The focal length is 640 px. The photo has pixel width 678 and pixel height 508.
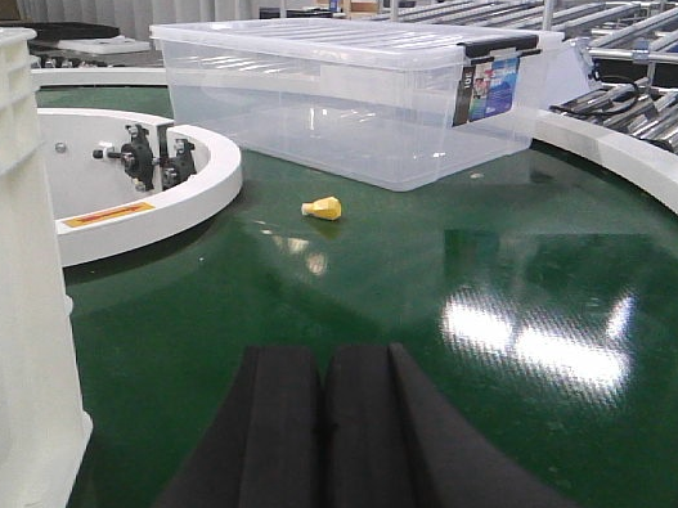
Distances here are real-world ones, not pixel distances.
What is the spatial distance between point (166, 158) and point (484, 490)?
952 millimetres

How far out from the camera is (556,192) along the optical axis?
2.604ft

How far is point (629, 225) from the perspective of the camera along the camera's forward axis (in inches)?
27.22

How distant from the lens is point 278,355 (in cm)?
11.5

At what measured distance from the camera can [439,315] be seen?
51.3 cm

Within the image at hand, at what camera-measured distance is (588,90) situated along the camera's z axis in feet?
4.948

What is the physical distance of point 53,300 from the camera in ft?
1.092

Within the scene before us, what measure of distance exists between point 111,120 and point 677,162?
0.832m

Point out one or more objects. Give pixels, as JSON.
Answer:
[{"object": "clear lidded storage bin", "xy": [353, 94]}]

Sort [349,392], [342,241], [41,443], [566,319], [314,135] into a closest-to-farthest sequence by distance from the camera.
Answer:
[349,392] → [41,443] → [566,319] → [342,241] → [314,135]

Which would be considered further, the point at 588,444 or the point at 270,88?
the point at 270,88

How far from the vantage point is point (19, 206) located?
306mm

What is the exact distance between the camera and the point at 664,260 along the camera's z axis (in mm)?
613

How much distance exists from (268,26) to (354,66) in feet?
1.391

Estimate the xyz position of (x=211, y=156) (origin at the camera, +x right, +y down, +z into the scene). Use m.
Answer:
(-0.163, -0.125, 0.804)

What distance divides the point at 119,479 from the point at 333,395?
0.280m

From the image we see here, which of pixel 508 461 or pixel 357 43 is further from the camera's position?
pixel 357 43

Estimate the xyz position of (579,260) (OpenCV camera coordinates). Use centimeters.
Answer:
(22.6, 0.6, 61.0)
